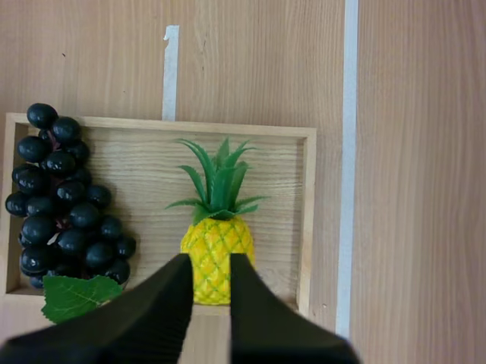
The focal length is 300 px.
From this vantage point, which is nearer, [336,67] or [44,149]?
[44,149]

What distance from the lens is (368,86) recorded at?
26.7 cm

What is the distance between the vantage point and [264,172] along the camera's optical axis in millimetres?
260

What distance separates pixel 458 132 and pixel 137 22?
312 millimetres

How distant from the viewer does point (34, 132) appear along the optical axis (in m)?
0.259

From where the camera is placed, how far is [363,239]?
10.54 inches

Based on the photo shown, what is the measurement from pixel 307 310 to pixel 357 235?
81 millimetres

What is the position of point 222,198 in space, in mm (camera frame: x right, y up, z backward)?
(-16, -10, -213)

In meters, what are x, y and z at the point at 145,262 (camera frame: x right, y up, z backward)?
(-0.088, -0.069, -0.260)

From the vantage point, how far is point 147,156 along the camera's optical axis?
0.855 ft

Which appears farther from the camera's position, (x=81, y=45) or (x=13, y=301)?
(x=81, y=45)

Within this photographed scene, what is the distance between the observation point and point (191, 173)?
0.212 meters

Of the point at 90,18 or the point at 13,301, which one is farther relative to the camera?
the point at 90,18

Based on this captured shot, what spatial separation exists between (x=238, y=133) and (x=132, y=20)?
149mm

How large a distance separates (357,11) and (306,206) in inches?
7.31

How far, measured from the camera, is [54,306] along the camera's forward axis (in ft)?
0.694

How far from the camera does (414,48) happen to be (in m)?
0.267

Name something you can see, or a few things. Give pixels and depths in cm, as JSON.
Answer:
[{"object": "pineapple", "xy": [215, 249], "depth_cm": 20.4}]
